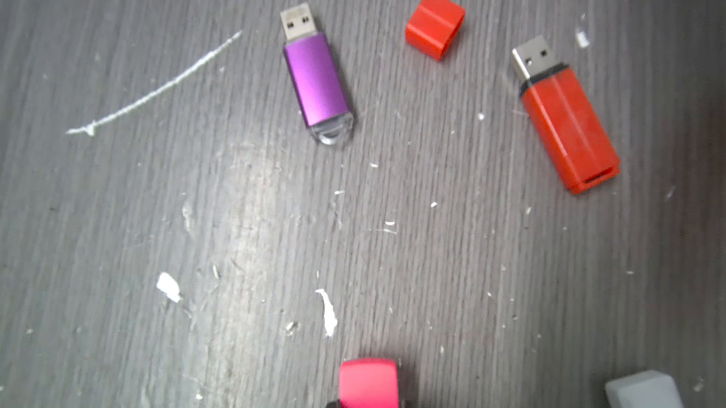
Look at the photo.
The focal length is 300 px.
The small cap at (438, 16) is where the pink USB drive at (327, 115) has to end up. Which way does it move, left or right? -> right
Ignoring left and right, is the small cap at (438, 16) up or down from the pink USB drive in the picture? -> up
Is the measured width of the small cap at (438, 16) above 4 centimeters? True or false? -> false
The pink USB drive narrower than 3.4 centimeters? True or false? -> true
